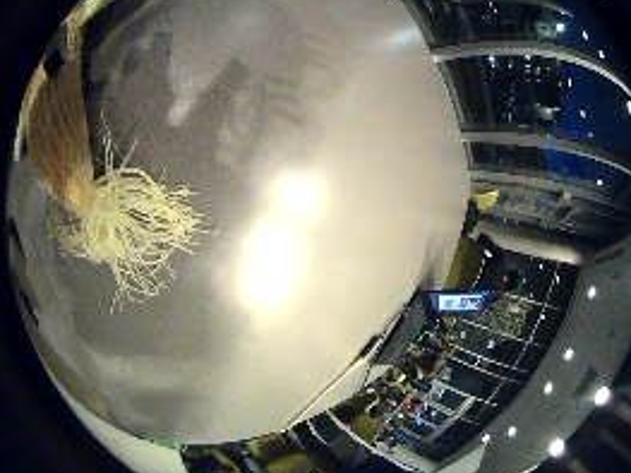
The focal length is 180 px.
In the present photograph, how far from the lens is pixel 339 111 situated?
0.159 meters

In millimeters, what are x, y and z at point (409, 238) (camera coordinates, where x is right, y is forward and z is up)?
(194, 347, -9)

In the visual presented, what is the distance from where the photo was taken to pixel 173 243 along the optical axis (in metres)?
0.113

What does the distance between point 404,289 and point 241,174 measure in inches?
17.17

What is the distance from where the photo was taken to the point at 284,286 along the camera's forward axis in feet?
0.610

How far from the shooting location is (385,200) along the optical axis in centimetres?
25.4

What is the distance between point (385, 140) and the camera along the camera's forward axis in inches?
8.49

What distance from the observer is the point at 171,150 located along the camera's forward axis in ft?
0.302

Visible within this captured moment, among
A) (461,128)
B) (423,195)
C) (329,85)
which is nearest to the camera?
(329,85)

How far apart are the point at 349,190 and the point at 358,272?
0.126 meters

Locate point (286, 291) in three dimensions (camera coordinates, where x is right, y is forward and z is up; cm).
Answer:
(-3.1, 19.0, -5.9)

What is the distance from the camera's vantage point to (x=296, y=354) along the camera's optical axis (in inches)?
9.09

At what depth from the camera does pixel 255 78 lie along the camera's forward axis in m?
0.104

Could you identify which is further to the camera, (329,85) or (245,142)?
(329,85)

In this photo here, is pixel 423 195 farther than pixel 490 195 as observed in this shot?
No

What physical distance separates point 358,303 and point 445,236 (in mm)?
485

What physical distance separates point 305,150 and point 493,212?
5.215m

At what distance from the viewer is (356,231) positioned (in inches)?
9.10

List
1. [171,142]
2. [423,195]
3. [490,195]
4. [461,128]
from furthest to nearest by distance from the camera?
[461,128] → [490,195] → [423,195] → [171,142]

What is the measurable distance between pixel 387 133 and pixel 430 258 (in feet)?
1.431

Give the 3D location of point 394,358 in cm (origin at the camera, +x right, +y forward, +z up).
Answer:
(27.0, 54.6, -44.9)

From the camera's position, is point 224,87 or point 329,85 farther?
point 329,85

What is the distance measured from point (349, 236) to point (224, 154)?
0.166 meters
